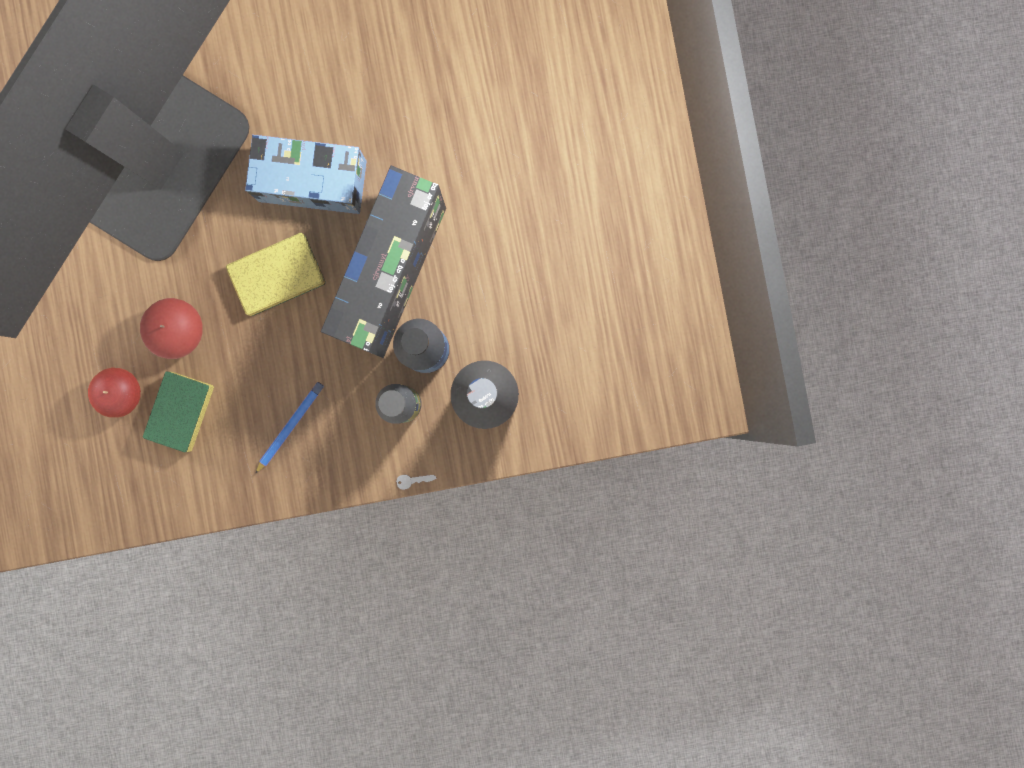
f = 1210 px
Q: Tell me the distance from the viewpoint to the bottle @ <421, 346>.
A: 1.3 m or so.
Q: If you stretched a string from the box @ <306, 174> straight to the bottle @ <421, 346>, how long would it be?
A: It's about 0.3 m.
Q: Can you tell how far the sponge @ <275, 274> is from the camera?
A: Roughly 1.5 m.
Q: Need depth of the box @ <306, 174> from the camera.
A: 1.5 m from the camera.
Q: Please estimate how far the sponge @ <275, 274> lies from pixel <670, 490>.
A: Close to 1.0 m.
Q: How far is pixel <670, 490> from where the picture was taken?
A: It's 2.3 m away.
Q: Quick check: how far is pixel <157, 358> from pixel <858, 55>?
A: 1.5 m
